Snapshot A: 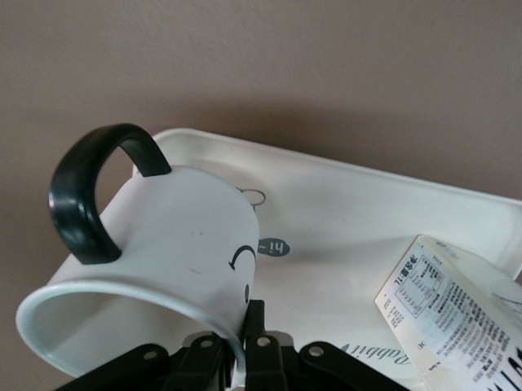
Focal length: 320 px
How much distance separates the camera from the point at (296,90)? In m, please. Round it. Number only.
0.21

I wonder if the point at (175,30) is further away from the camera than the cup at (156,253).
yes

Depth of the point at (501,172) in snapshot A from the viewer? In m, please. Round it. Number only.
0.24

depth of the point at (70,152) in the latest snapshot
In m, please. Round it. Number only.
0.10

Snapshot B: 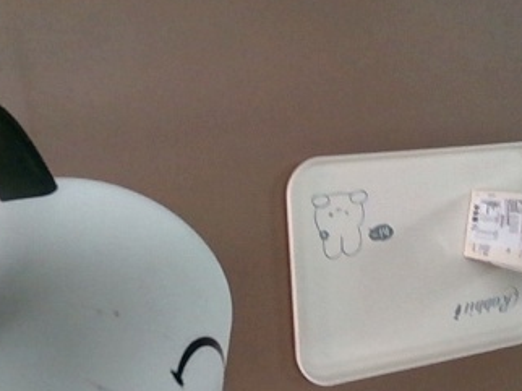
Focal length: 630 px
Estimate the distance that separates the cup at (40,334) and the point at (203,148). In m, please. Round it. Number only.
0.45

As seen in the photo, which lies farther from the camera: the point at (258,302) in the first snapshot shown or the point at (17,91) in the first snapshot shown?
point at (17,91) in the first snapshot shown

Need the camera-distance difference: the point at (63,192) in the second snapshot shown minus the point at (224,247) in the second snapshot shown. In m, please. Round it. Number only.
-0.42

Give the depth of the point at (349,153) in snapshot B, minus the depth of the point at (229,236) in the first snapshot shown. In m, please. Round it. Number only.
0.48

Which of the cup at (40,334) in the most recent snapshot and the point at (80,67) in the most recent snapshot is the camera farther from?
point at (80,67) in the most recent snapshot

